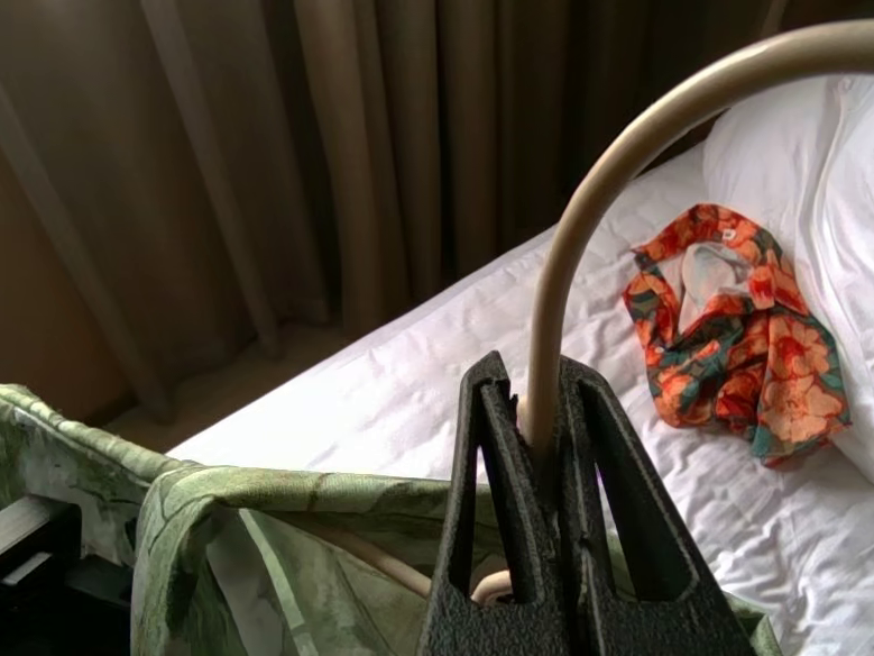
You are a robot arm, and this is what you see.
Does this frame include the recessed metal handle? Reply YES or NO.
NO
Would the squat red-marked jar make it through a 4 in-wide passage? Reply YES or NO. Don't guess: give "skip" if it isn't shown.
skip
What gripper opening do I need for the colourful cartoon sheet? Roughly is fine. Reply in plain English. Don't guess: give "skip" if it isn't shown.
skip
